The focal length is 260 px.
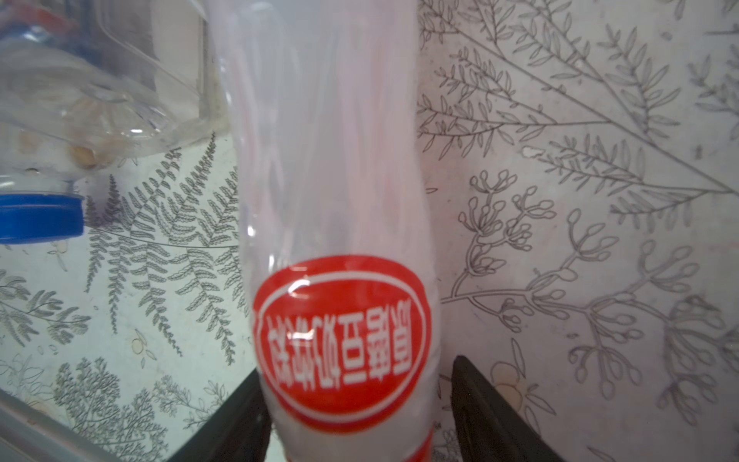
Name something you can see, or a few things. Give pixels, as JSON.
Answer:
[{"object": "red-label bottle", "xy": [340, 332]}]

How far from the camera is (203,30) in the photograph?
0.421 ft

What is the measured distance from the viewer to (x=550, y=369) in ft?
0.303

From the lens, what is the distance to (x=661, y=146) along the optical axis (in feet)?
0.286

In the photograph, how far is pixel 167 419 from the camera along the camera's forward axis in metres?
0.128

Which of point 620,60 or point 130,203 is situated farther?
point 130,203

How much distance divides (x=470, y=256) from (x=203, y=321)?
0.125 m

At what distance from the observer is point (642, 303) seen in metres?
0.087

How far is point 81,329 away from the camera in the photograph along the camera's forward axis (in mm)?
142

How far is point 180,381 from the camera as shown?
0.416 feet

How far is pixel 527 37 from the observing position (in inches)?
3.81

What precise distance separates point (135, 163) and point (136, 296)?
0.065 m

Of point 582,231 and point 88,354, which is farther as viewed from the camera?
point 88,354

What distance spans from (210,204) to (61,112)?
5.5cm

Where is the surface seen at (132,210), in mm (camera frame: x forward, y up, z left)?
(136, 7, 123)

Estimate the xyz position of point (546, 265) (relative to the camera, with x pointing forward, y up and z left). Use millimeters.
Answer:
(93, -14, -66)

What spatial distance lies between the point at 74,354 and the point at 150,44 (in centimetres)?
16.3
